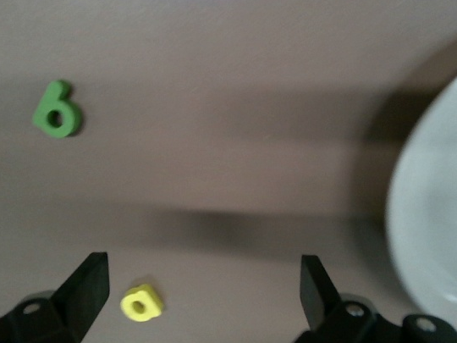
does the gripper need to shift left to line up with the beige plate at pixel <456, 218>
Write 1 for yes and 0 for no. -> 0
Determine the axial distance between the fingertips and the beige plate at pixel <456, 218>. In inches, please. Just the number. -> 1.1
